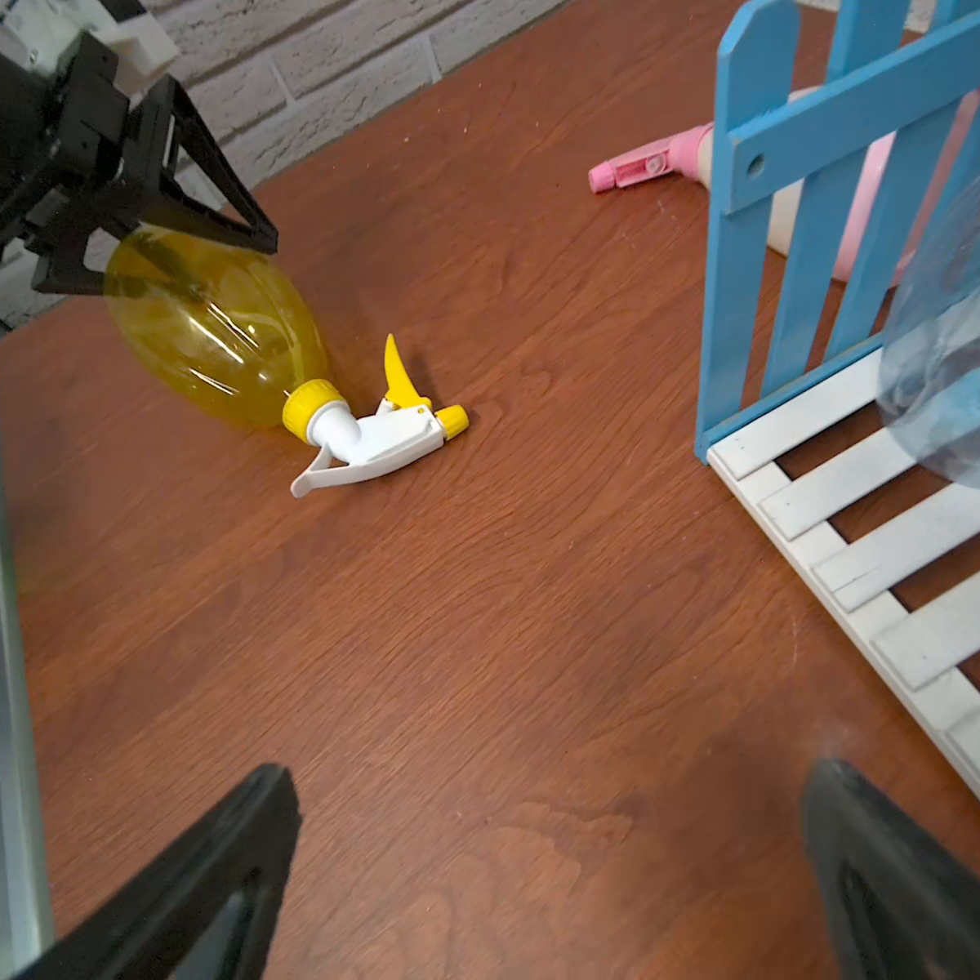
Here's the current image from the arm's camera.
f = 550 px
**Question:** If you want to line up with the yellow bottle at pixel (208, 311), is it a left or a right move?
**Answer:** left

**Question:** Is the cream-pink bottle at pixel (682, 154) at a distance of less than 20 cm from the tips of the gripper fingers? Answer yes or no.
**Answer:** no

**Question:** The yellow bottle at pixel (208, 311): how far above or below the gripper axis, as the wrist camera sees it, in centimeters?
**Answer:** up: 3

**Question:** Would moving the gripper 10 cm in its pointing direction leave it still before the yellow bottle at pixel (208, 311)? Answer yes or no.
**Answer:** yes

